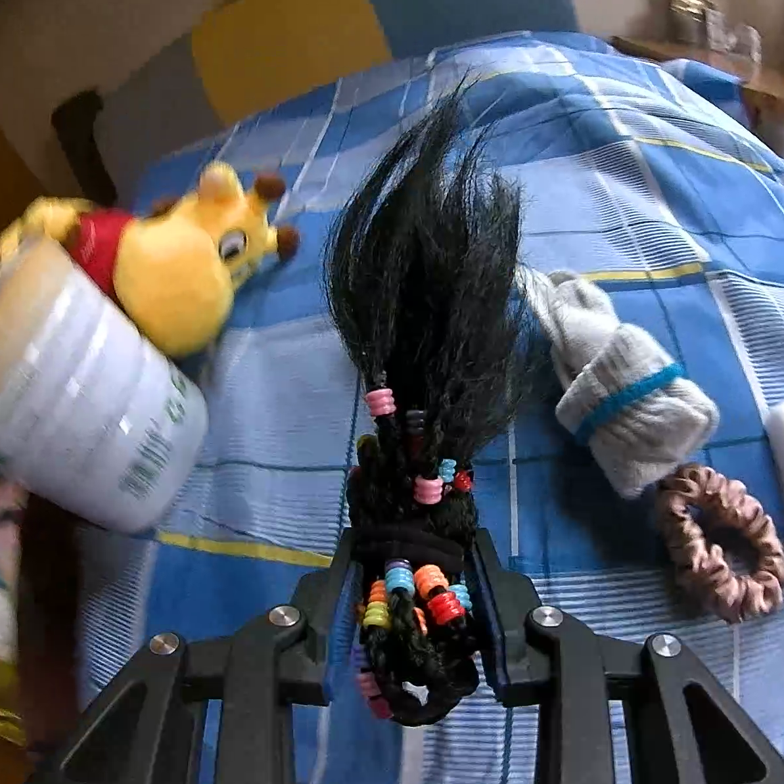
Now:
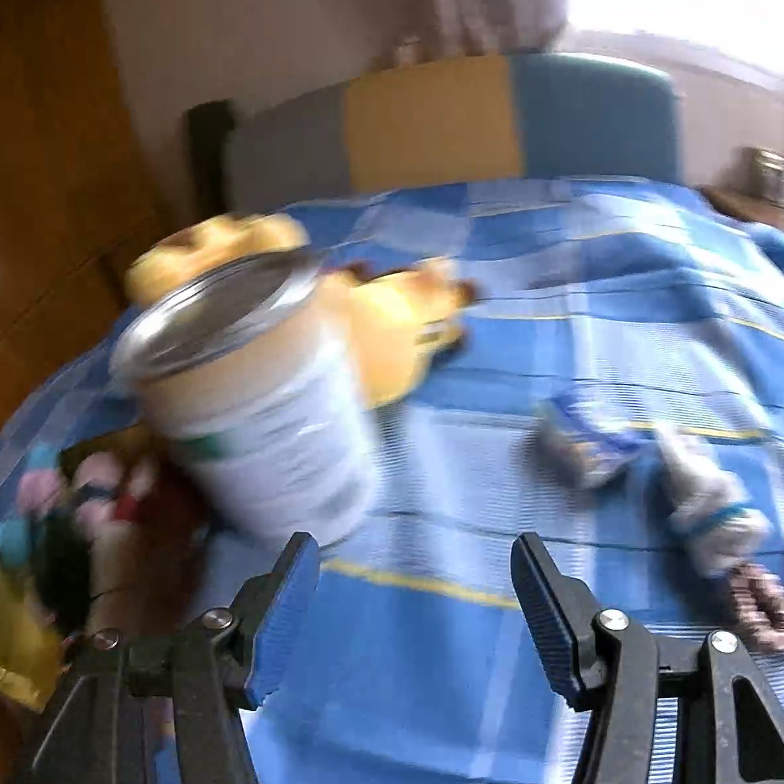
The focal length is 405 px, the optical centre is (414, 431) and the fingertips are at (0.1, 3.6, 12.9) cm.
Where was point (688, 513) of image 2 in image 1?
[575, 398]
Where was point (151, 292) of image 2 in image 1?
out of view
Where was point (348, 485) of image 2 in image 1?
[149, 450]
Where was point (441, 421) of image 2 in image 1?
[261, 343]
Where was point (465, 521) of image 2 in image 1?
[284, 460]
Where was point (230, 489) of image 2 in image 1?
[43, 488]
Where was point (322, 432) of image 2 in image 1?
[78, 410]
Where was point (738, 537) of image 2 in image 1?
[672, 429]
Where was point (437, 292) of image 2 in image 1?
[223, 201]
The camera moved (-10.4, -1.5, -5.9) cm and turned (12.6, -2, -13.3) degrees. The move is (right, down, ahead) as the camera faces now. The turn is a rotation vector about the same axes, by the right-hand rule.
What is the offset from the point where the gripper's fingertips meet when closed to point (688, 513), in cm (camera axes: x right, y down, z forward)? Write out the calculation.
Same point in image 1: (575, 398)
Lens distortion: too large to triangulate
Estimated depth ≈ 20.2 cm
Right of the camera ≈ 16.7 cm
Down from the camera ≈ 5.0 cm
From the fingertips = (right, down, depth) - fingertips = (16.7, 5.0, 20.2) - (0.1, 3.6, 12.9) = (16.6, 1.4, 7.3) cm
Is that point where the fingertips would close? no
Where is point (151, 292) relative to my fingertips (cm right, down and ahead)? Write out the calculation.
Same point in image 1: out of view, so can't triangulate
Estimated depth ≈ 23.7 cm
Right of the camera ≈ -19.2 cm
Down from the camera ≈ -10.2 cm
From the fingertips = (right, down, depth) - fingertips = (-19.2, -10.2, 23.7) - (0.1, 3.6, 12.9) = (-19.3, -13.8, 10.8) cm
Is that point where the fingertips would close? no
